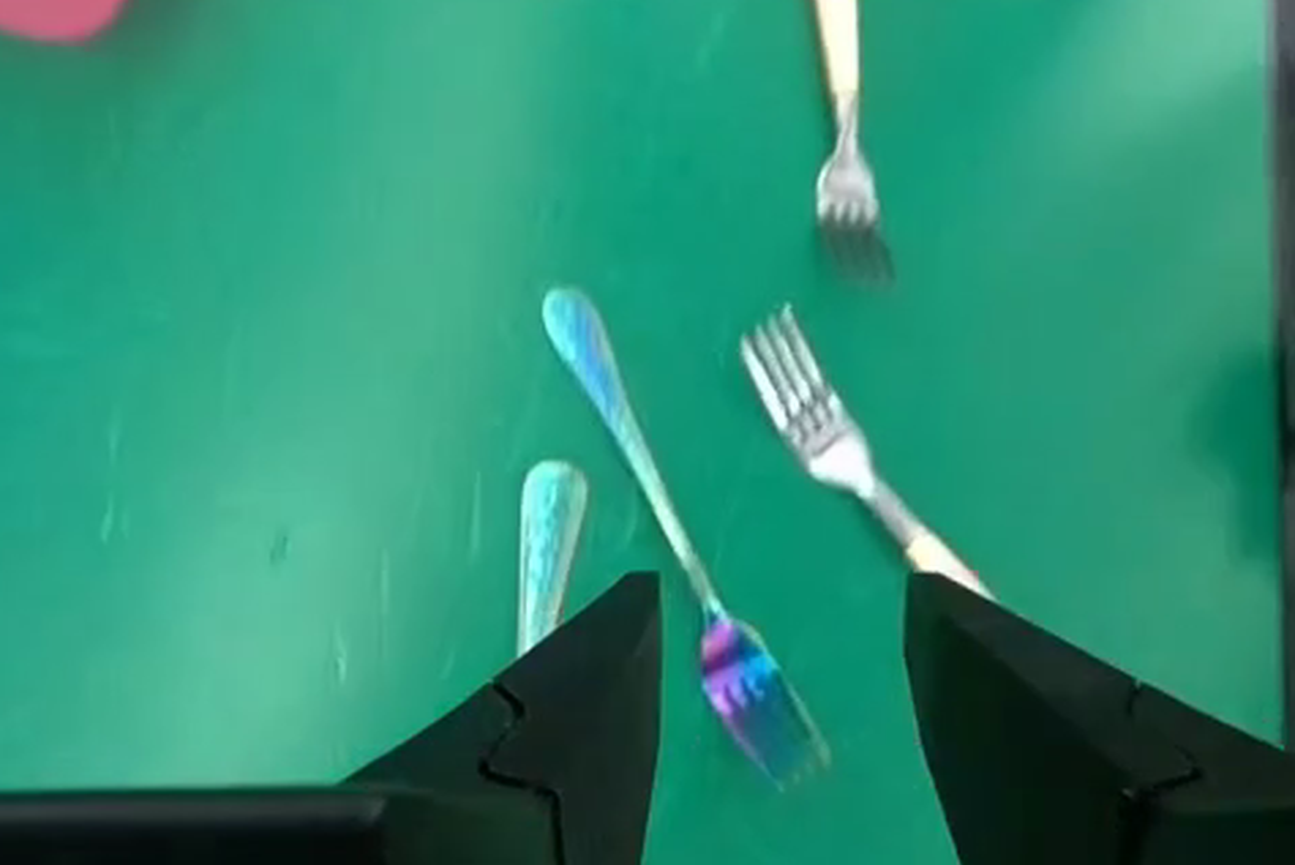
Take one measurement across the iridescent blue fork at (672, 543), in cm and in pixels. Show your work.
Physical size ≈ 18.0 cm
Opposite edges: (544, 300), (796, 778)
Size in the image = √((796 - 544)² + (778 - 300)²) = 540 px
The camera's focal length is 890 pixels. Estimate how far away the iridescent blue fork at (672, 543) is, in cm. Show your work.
Depth = focal length × physical size / size in the image = 890 × 18.0 / 540 = 29.7 cm
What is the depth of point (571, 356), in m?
0.30
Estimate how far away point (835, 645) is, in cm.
29.8
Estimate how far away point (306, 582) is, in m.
0.27
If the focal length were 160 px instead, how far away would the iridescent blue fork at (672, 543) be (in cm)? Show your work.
Depth = focal length × physical size / size in the image = 160 × 18.0 / 540 = 5.3 cm
